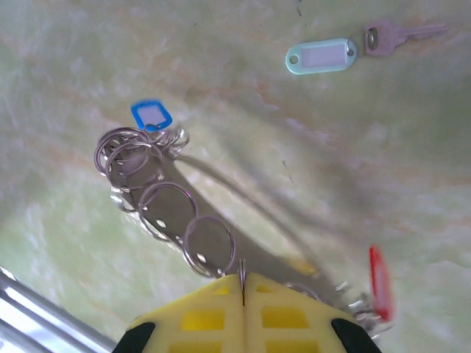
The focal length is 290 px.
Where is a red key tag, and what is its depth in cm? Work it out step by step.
Pixel: (379, 282)
Edges: (371, 284), (390, 282)
Size in pixels = sqrt((390 - 371)^2 + (284 - 282)^2) = 19 px
Real size ≈ 1.4 cm
Distance from the camera = focal length * real size / size in pixels = 290 * 1.4 / 19 = 21.4 cm
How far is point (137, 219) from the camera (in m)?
0.254
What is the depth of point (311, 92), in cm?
21.2
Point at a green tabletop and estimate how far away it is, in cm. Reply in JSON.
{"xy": [353, 147], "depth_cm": 21.1}
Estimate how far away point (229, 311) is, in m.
0.069
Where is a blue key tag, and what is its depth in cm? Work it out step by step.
Pixel: (151, 115)
Edges: (144, 100), (158, 130)
Size in pixels = sqrt((158 - 144)^2 + (130 - 100)^2) = 33 px
Real size ≈ 2.8 cm
Distance from the camera = focal length * real size / size in pixels = 290 * 2.8 / 33 = 24.6 cm
